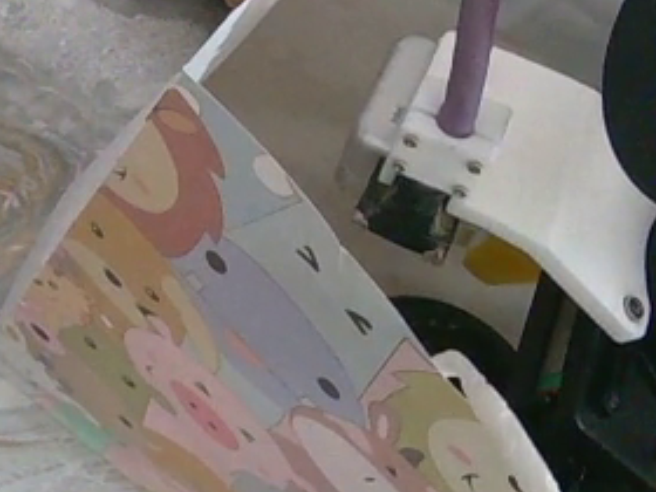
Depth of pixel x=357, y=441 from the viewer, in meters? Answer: Around 0.228 m
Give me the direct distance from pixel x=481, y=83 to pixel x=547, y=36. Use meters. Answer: Around 0.084 m
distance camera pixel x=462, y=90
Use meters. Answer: Around 0.191 m
